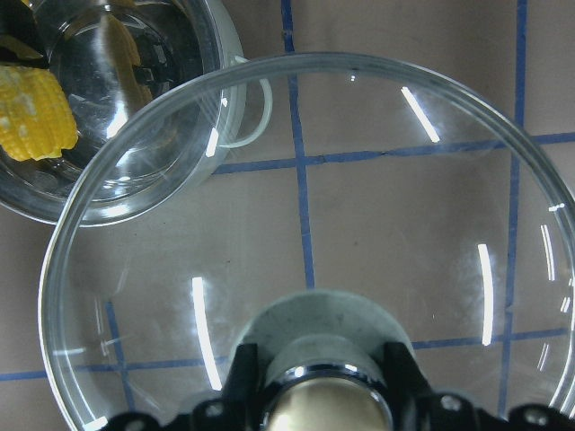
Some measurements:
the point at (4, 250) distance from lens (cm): 48.4
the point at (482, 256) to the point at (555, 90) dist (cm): 19.3
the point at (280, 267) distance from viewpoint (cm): 48.5
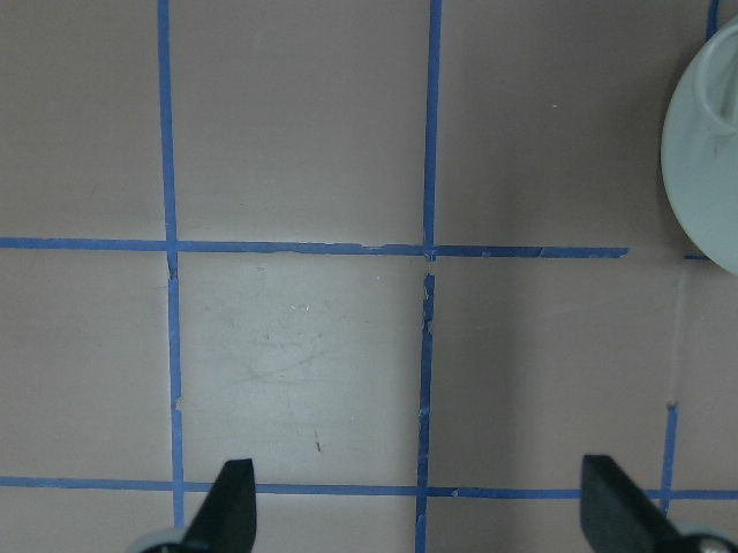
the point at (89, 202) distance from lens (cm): 49.2
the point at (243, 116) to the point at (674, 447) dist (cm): 51.7
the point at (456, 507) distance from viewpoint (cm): 53.0
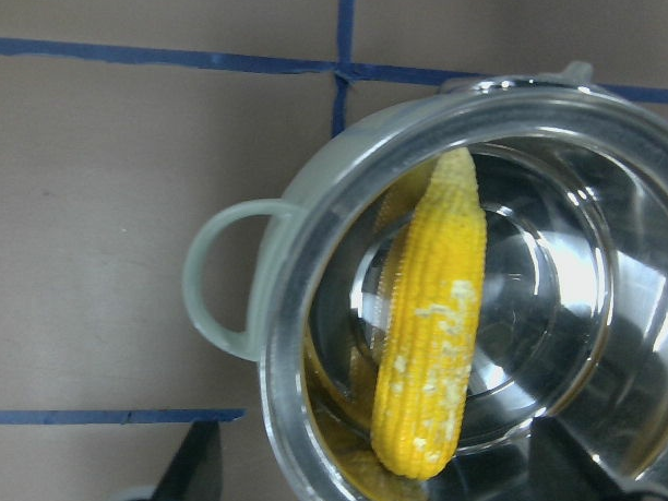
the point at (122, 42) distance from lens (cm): 31.1
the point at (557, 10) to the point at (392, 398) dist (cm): 27.5
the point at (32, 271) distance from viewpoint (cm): 33.5
